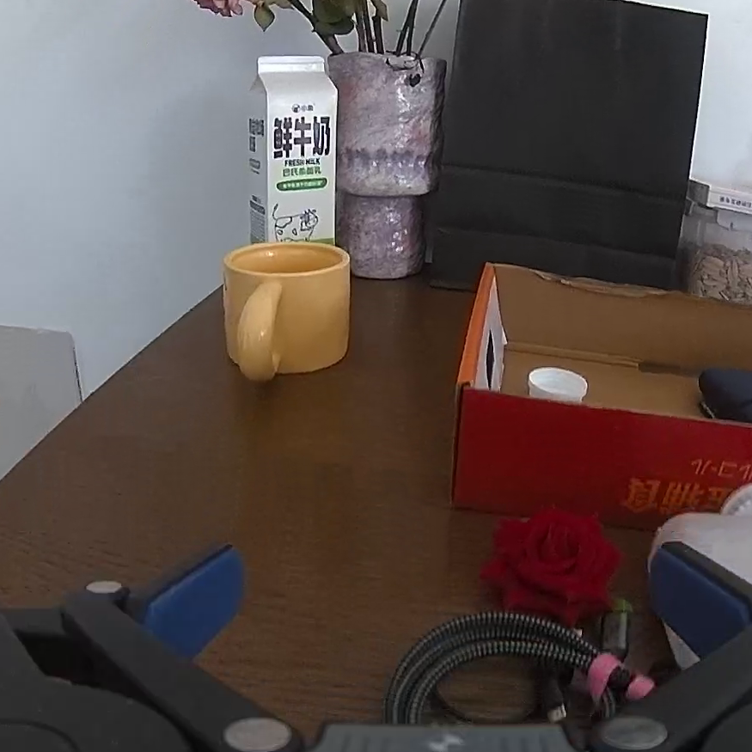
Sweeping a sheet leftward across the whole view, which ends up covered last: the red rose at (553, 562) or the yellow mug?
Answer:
The yellow mug.
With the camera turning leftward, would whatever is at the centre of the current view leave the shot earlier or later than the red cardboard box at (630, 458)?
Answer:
Later.
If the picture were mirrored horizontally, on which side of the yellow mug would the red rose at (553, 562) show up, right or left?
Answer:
Left.
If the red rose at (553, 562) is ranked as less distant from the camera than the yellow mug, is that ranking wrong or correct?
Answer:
Correct.
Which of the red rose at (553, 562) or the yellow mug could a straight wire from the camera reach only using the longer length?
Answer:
The yellow mug.
